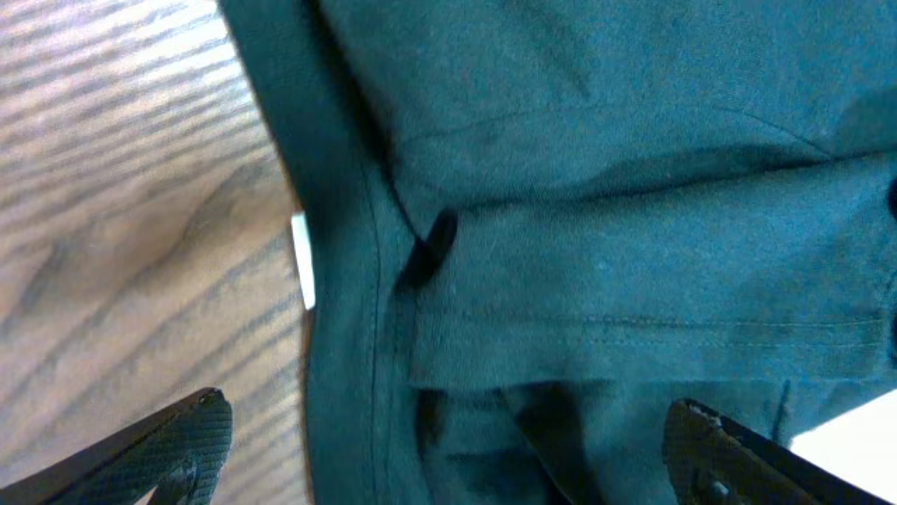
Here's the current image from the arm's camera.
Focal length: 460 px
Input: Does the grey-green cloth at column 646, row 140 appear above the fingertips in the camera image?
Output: Yes.
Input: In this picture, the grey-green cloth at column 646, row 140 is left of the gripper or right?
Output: Right.
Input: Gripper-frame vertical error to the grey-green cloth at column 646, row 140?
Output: Up: 4.2 centimeters.
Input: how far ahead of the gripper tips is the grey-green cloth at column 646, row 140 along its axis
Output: Approx. 7.0 centimeters.
